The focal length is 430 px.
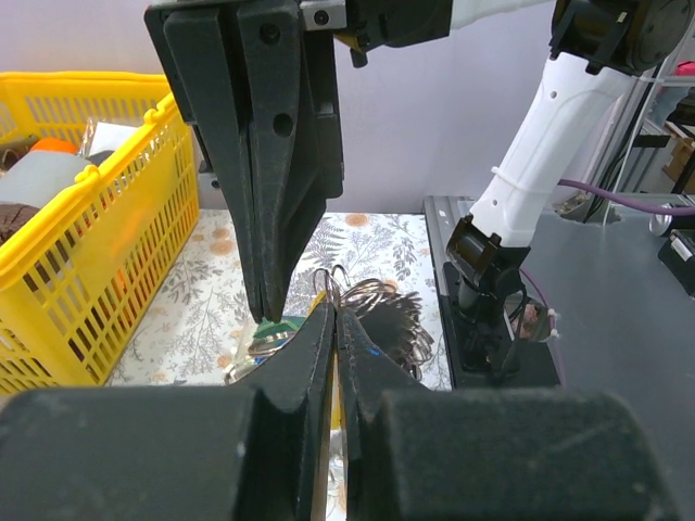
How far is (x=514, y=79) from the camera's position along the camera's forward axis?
2.199 ft

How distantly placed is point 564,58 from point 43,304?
1.723 feet

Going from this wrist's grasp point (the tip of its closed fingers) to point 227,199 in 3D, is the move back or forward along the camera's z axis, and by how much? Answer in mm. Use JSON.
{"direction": "forward", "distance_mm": 25}

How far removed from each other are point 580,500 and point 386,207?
0.814 metres

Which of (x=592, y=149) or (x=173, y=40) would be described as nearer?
(x=173, y=40)

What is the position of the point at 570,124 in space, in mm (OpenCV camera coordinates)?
(220, -133, 401)

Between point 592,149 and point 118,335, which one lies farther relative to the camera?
point 592,149

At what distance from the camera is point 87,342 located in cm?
46.0

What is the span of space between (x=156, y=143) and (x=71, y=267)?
0.218m

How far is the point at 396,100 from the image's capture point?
2.282ft

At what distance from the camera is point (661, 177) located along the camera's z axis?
175.8cm

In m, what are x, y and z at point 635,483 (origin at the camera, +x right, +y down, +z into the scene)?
(0.021, 0.015, 0.029)

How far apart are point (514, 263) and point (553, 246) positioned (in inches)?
10.31

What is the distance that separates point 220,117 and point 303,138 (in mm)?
36

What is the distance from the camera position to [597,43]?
364mm

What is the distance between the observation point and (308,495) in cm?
6.5

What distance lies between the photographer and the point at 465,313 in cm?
57.1

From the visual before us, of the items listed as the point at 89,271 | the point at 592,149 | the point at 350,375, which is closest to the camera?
the point at 350,375

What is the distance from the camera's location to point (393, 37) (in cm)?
25.6

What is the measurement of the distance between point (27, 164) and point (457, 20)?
0.481 m

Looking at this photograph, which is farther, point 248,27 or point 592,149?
point 592,149

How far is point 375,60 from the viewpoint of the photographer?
655mm

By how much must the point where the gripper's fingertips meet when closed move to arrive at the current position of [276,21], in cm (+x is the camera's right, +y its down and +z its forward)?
(-2.1, -10.5, 0.2)

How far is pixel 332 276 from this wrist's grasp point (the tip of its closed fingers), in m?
0.502

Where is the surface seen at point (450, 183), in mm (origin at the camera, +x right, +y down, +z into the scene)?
(207, -150, 794)

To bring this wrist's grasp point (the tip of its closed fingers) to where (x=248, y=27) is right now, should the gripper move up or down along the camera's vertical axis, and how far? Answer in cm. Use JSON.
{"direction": "up", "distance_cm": 10.4}

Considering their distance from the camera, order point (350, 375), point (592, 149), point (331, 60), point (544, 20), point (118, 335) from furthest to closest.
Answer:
point (592, 149) > point (544, 20) > point (118, 335) > point (331, 60) > point (350, 375)
